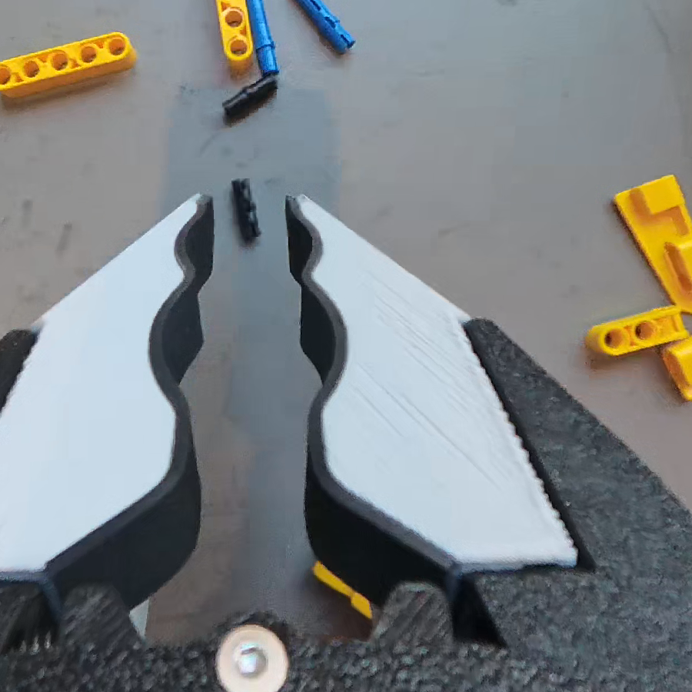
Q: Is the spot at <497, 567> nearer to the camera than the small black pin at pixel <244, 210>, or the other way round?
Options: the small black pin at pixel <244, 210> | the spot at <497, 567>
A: the spot at <497, 567>
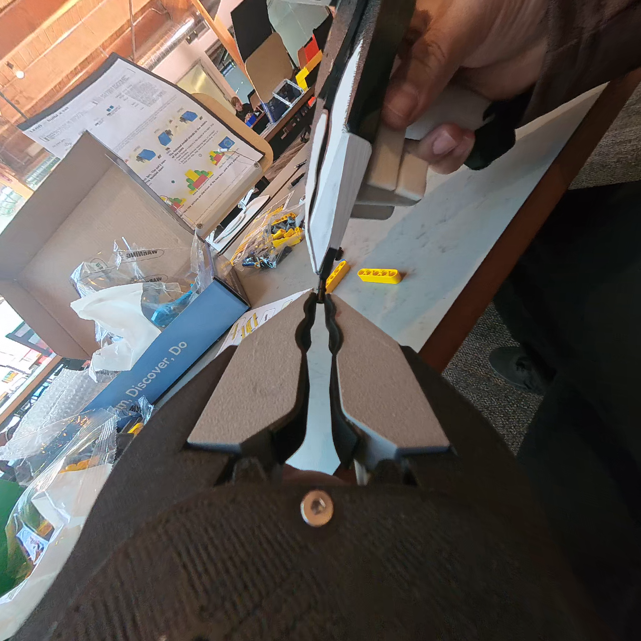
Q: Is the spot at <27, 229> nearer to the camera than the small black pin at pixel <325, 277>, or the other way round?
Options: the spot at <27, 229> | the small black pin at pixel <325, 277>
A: the small black pin at pixel <325, 277>
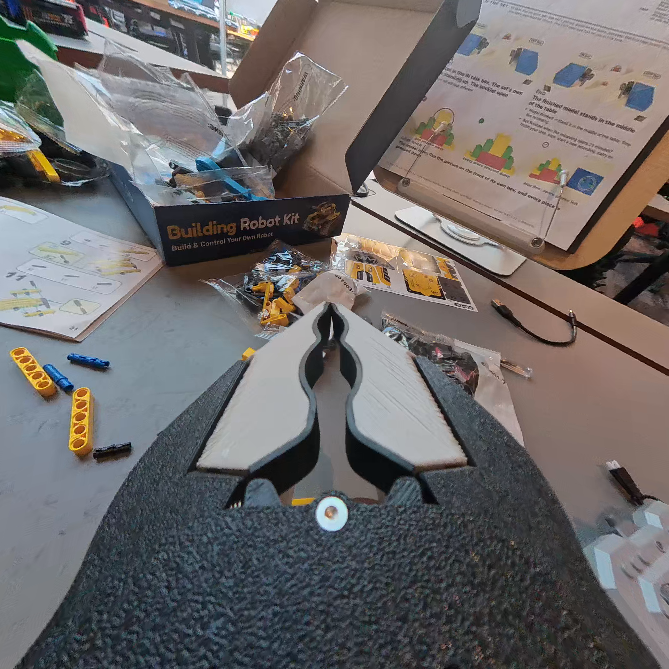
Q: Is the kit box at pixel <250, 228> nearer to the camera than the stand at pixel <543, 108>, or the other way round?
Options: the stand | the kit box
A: the kit box
